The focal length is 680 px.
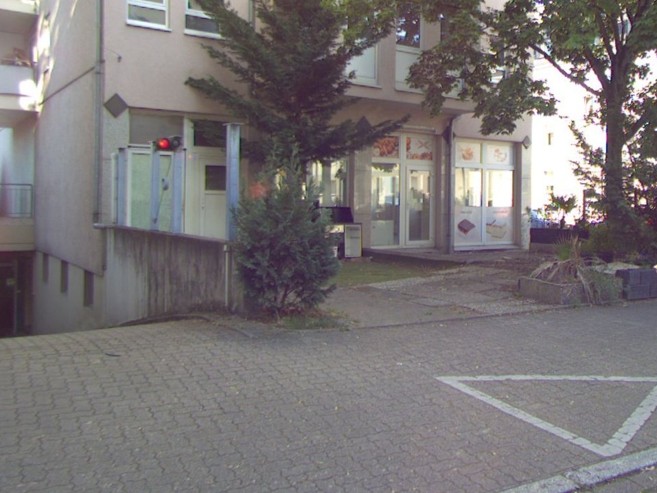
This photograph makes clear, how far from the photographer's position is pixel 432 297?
946 cm

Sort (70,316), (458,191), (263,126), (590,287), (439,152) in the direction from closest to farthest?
(590,287), (263,126), (70,316), (439,152), (458,191)

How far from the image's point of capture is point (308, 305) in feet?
26.7

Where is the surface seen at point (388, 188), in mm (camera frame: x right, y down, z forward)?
(2423, -2216, 26814)

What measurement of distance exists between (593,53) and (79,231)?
38.5 feet

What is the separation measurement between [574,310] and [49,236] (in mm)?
15003

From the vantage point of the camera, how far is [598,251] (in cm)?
911

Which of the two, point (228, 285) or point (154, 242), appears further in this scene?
point (154, 242)

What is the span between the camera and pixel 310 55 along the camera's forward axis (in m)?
12.4

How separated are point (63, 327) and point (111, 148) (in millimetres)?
5858

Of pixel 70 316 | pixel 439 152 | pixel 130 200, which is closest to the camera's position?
pixel 130 200

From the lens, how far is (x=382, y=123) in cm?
1445

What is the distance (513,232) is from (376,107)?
19.9 feet

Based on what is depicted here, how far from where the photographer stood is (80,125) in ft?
51.7

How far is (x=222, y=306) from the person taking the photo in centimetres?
855

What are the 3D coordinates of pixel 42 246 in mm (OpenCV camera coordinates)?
(-7918, -45, 20292)

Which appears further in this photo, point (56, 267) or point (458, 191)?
point (458, 191)

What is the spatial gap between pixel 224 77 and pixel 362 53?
10.6 feet

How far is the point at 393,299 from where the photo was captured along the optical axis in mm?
9368

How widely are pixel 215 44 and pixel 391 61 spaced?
4050 millimetres

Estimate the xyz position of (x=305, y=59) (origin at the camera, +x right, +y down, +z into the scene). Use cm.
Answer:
(-40, -332, 1250)

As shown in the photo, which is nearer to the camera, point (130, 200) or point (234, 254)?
point (234, 254)

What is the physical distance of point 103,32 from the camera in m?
13.7
